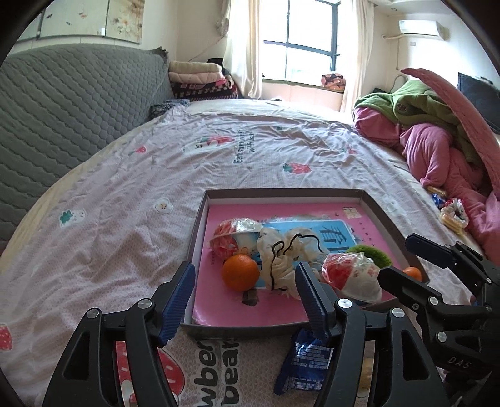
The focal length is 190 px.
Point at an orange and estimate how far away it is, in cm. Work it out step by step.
Pixel: (241, 272)
Edges: (223, 264), (257, 281)
Apparent span = sqrt((257 - 223)^2 + (281 - 264)^2) = 38 px
Actual span ≈ 4.0 cm
Distance from the camera = focal length * actual span / apparent span = 190 * 4.0 / 38 = 20.0 cm
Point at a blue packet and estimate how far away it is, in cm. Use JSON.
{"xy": [302, 360], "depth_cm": 12.3}
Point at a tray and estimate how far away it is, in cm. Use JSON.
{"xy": [247, 327], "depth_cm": 14.3}
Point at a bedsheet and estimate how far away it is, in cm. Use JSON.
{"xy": [125, 194], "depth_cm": 33.6}
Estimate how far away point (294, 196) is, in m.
0.33
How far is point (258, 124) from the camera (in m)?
0.70
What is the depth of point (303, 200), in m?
0.34
